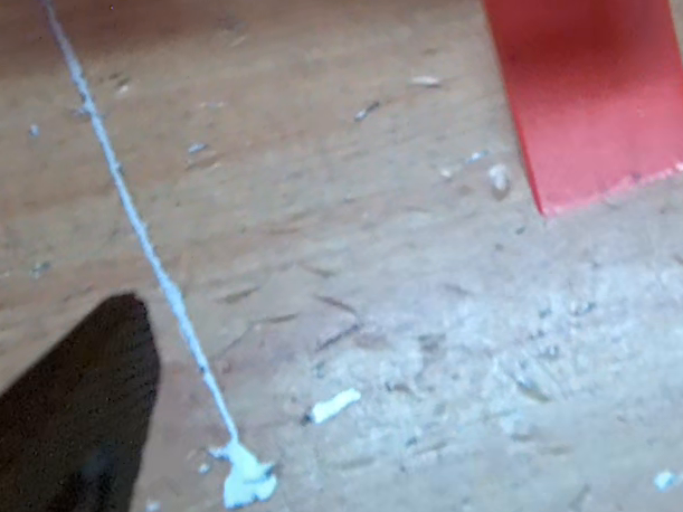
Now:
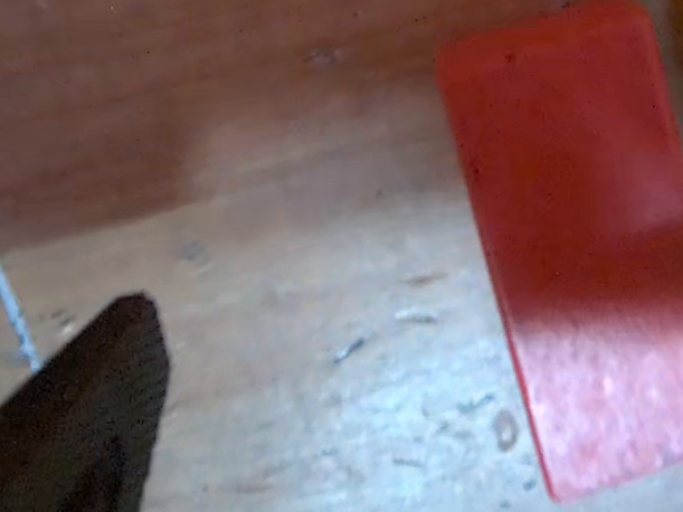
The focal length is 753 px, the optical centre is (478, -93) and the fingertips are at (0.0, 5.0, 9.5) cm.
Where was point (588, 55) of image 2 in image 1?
out of view
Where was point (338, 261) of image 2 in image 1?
[357, 33]
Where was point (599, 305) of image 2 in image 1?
[582, 63]
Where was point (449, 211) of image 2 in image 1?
out of view
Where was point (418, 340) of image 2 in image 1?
[426, 103]
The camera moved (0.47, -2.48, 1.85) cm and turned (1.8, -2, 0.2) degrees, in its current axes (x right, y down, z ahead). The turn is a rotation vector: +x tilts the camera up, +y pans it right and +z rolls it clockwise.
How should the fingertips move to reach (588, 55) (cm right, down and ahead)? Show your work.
Match in image 1: out of view, so can't triangulate
Depth ≈ 10.0 cm
Right of the camera ≈ 1.5 cm
Down from the camera ≈ 1.8 cm
From the fingertips = (right, down, depth) − fingertips = (1.5, 1.8, 10.0) − (0.0, 5.0, 9.5) = (1.5, -3.2, 0.5) cm
If I closed now, would that point be between the fingertips? no
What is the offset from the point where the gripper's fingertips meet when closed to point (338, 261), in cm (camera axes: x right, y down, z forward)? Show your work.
Match in image 1: (357, 33)
Lens distortion: small
Without the rotation = (357, 33) rotated by (-1.8, 2, -0.2) degrees = (384, 57)
Shift in y = 57 − 261 = -204 px
Pixels from centre = 57 − (-93) = 150 px
Depth = (focal length × move down − pixels from centre × move ahead) ÷ shift = (753 × (-2.48) − 150 × 1.85) ÷ (-204) = (-1867.44 − 277.5) ÷ (-204) = -2144.94 ÷ (-204) = 10.5 cm
Right of the camera ≈ -2.0 cm
Down from the camera ≈ 4.6 cm
From the fingertips = (right, down, depth) − fingertips = (-2.0, 4.6, 10.5) − (0.0, 5.0, 9.5) = (-2.0, -0.4, 1.0) cm
If I closed now, would that point be between the fingertips? maybe
